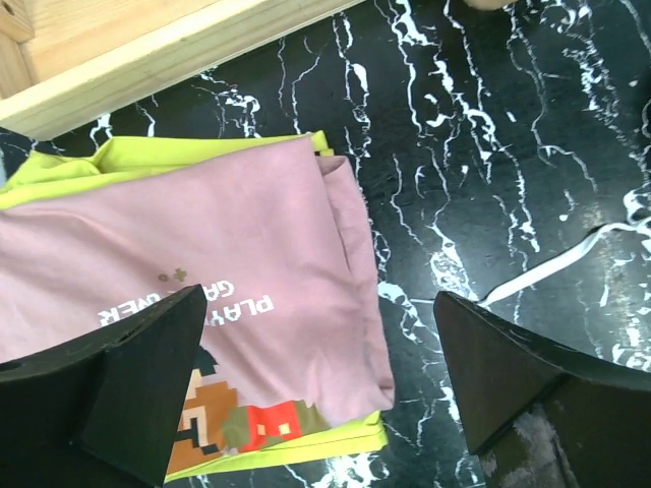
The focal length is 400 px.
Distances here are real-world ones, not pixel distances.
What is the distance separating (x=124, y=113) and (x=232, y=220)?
0.170 metres

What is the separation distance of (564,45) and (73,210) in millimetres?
423

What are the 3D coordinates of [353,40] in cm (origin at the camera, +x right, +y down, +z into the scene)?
(2.3, -18.3, 34.8)

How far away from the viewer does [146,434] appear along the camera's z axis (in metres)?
0.102

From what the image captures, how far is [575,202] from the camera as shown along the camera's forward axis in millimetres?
327

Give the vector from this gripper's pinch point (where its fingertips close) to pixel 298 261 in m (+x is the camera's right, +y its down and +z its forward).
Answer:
(-0.019, -0.009, 0.146)

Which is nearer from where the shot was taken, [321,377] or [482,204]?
[321,377]

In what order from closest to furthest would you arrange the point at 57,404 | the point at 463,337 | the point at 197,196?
the point at 57,404
the point at 463,337
the point at 197,196

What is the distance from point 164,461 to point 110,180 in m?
0.272

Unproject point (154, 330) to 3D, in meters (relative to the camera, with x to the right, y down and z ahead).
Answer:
(-0.046, 0.022, 0.104)

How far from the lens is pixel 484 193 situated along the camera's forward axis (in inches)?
13.13

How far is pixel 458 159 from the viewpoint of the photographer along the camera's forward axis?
0.337 meters

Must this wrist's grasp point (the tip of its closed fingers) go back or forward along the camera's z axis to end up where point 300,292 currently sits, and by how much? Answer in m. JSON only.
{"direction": "forward", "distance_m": 0.145}

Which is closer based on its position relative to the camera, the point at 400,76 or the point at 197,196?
the point at 197,196

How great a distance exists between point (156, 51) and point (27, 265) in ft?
0.631

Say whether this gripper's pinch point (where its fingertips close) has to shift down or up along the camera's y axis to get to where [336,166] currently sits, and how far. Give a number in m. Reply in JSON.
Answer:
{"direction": "up", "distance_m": 0.080}

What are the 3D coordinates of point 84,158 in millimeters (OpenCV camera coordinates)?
(-212, -78, 343)

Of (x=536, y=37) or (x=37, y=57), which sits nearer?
(x=536, y=37)

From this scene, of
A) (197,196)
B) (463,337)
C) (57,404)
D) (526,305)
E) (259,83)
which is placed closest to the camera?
(57,404)

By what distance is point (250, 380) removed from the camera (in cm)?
28.6

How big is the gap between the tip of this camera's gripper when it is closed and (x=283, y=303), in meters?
0.153

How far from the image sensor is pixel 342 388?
266 mm

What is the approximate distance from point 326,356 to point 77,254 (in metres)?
0.204

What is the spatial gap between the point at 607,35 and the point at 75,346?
42.9 cm

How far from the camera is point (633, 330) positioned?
12.57 inches

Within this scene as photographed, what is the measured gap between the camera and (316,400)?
0.273 m

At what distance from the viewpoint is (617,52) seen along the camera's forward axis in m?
0.328
